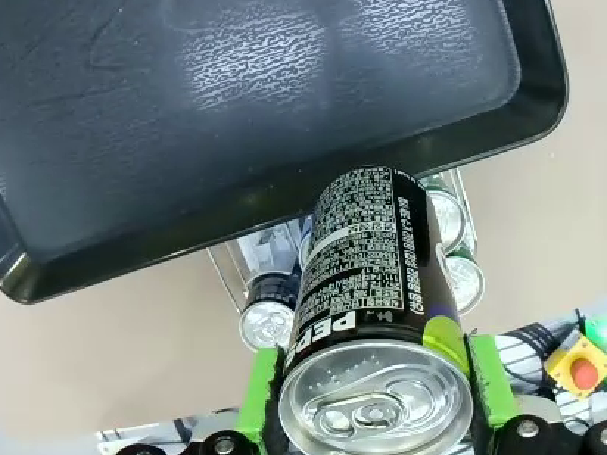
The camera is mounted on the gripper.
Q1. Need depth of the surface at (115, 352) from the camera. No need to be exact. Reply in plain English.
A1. The surface at (115, 352) has a depth from the camera of 24 inches.

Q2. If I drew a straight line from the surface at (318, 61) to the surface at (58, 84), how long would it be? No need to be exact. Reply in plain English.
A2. A straight line from the surface at (318, 61) to the surface at (58, 84) would be 7 inches long.

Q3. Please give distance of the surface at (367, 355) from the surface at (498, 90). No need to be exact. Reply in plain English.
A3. A string stretched from the surface at (367, 355) to the surface at (498, 90) would measure 10 inches.

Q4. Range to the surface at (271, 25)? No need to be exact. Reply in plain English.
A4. The camera sees the surface at (271, 25) at a depth of 12 inches.

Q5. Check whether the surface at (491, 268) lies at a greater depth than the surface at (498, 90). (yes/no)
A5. Yes

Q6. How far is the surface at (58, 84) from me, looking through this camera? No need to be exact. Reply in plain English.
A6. In camera coordinates, the surface at (58, 84) has a depth of 12 inches.

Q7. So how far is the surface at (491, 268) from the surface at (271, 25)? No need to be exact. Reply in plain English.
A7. The real-world distance between the surface at (491, 268) and the surface at (271, 25) is approximately 14 inches.

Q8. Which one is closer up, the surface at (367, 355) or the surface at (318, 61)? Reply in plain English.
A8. Between the surface at (367, 355) and the surface at (318, 61), the lens is nearest to the surface at (367, 355).

